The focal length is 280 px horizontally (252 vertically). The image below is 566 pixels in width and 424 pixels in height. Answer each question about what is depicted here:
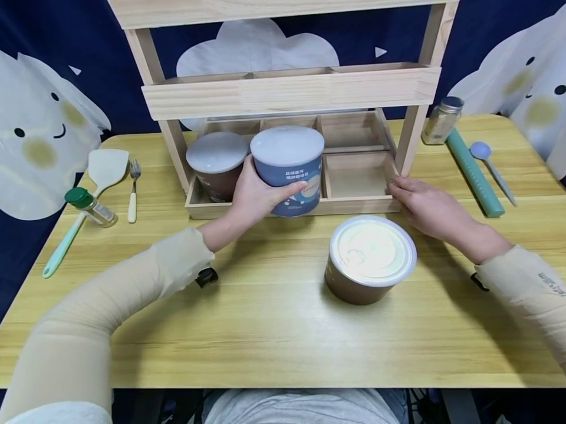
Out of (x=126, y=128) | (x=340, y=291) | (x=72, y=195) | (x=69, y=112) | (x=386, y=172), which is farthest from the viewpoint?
(x=126, y=128)

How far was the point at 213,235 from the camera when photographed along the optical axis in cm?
36.4

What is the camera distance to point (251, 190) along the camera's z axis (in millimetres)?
389

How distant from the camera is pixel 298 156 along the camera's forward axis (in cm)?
37.7

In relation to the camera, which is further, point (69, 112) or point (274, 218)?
point (69, 112)

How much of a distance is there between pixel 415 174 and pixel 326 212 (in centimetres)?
21.1

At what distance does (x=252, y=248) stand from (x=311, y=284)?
0.126 meters

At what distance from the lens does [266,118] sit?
629 mm

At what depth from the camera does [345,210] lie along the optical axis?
0.516 m

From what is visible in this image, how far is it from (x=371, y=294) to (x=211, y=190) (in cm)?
32.8

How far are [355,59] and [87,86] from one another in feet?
1.937

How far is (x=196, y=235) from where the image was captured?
1.139ft

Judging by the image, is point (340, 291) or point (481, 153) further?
point (481, 153)

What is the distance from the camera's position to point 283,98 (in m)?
0.379

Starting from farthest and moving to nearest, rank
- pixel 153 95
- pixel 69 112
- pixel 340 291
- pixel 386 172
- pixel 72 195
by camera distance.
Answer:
pixel 69 112 → pixel 386 172 → pixel 72 195 → pixel 340 291 → pixel 153 95

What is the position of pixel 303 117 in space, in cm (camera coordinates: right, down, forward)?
(4.6, -23.8, 62.8)

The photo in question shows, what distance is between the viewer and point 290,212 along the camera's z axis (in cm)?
44.6

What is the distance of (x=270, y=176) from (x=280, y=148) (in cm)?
4.5

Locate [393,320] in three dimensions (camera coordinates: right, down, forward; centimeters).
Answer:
(16.4, 17.8, 41.1)

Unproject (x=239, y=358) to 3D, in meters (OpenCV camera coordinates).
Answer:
(-0.064, 0.235, 0.398)

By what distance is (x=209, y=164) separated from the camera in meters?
0.449

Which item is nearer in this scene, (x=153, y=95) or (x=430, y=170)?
(x=153, y=95)

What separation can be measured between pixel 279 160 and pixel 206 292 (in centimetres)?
26.7
